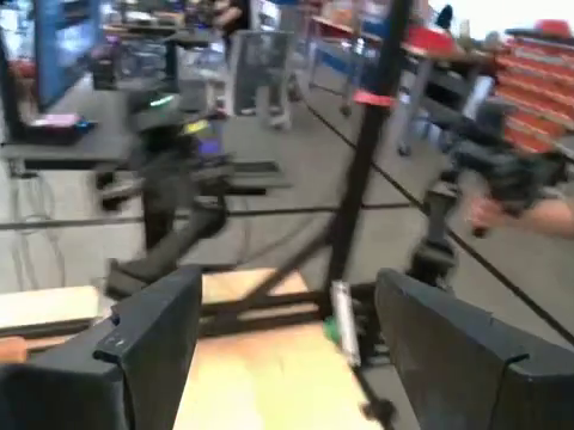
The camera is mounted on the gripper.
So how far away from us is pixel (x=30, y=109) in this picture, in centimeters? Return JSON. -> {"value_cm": 97.6}
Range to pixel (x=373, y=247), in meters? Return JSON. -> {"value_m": 2.388}
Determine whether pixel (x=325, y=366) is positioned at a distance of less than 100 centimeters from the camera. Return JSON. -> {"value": true}
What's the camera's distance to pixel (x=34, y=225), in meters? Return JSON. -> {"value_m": 2.210}
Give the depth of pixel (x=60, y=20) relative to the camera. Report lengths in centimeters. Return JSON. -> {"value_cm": 103.0}
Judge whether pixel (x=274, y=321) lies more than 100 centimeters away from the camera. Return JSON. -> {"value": false}
